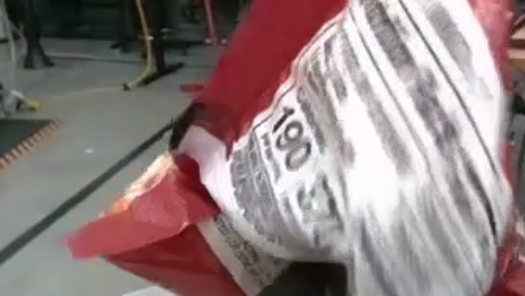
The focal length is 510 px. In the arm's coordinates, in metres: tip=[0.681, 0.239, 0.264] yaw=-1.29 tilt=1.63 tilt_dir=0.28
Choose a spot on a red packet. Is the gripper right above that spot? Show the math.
Red packet: pixel (378, 164)
Spot straight below the gripper: (350, 270)
Gap right in the image ≈ 0.001 m
Gap up in the image ≈ -0.021 m (measured in the arm's xy plane; from this camera angle, the point appears above the landing spot)
Image right, in the arm's axes = (cos(yaw), sin(yaw)) = (cos(-1.29), sin(-1.29)) = (0.277, -0.961)
Image up, in the arm's axes = (-sin(yaw), cos(yaw)) = (0.961, 0.277)
Move = gap right * image right + gap up * image up = 0.001 * (0.277, -0.961) + (-0.021) * (0.961, 0.277) = (-0.020, -0.007) m
Target = tip + move = (0.681, 0.239) + (-0.020, -0.007) = (0.661, 0.232) m
Distance to move = sqrt((-0.020)^2 + (-0.007)^2) = 0.021 m
Lined up (within 0.02 m)? 0.021 >= 0.02, so no
